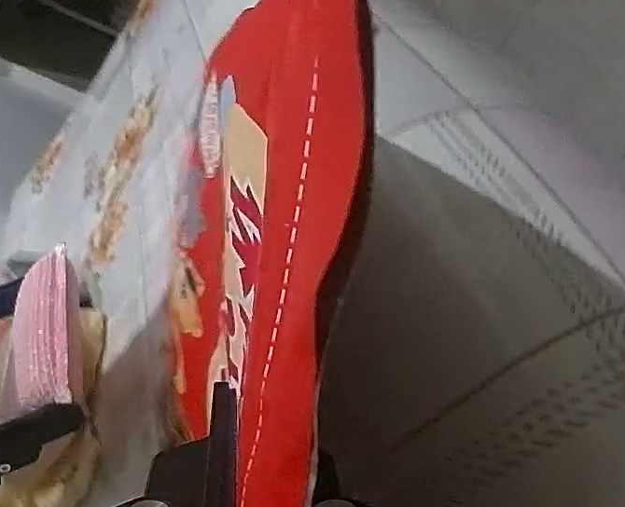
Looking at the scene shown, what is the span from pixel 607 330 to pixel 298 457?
9.3 centimetres

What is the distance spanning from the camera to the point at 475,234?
15.8cm

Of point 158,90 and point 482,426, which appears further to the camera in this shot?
point 158,90

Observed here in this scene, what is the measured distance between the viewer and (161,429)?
253mm

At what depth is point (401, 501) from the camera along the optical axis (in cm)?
13.9

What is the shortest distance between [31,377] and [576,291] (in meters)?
0.21

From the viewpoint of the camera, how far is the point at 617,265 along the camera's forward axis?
0.447 feet

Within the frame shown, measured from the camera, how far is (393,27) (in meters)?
0.24

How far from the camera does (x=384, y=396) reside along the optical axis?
0.16 metres

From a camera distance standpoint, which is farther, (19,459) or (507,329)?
(19,459)

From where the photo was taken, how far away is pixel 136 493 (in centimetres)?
25.3

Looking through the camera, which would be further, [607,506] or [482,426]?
[482,426]

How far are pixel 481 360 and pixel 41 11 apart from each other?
1.63 metres

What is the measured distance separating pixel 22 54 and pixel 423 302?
4.374 ft

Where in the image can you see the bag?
[308,228]

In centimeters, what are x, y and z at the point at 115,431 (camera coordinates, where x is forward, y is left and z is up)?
(29.3, 10.8, -9.9)

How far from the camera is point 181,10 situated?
47.3 centimetres

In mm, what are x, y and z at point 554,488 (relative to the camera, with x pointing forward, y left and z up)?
(112, -55, -51)
